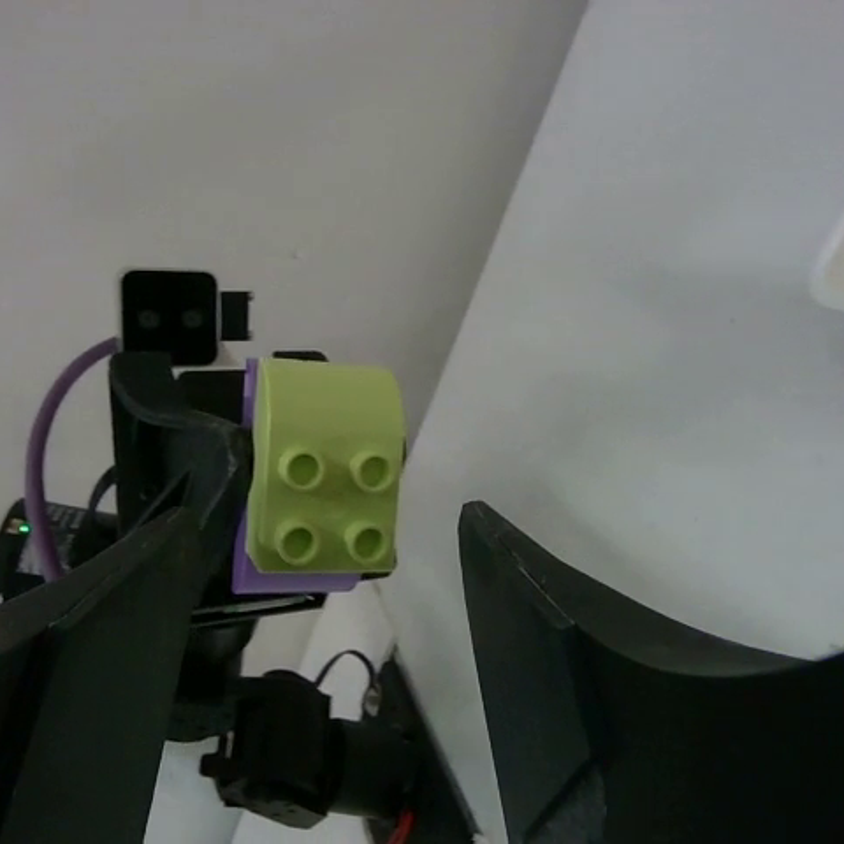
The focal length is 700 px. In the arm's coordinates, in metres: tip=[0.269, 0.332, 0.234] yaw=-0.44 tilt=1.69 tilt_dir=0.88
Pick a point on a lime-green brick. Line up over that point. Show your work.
Lime-green brick: pixel (327, 421)
Spot straight below the gripper: (330, 517)
Gap right in the image ≈ 0.016 m
Gap up in the image ≈ 0.010 m
Image right, in the arm's axes = (cos(yaw), sin(yaw)) = (cos(-0.44), sin(-0.44)) = (0.905, -0.426)
Image up, in the arm's axes = (-sin(yaw), cos(yaw)) = (0.426, 0.905)
Move = gap right × image right + gap up × image up = 0.016 × (0.905, -0.426) + 0.010 × (0.426, 0.905) = (0.019, 0.002) m
Goal = tip + move = (0.269, 0.332) + (0.019, 0.002) = (0.288, 0.334) m
Distance to move = √(0.019² + 0.002²) = 0.019 m
Lined up to begin with (within 0.02 m)? 0.019 < 0.02, so yes
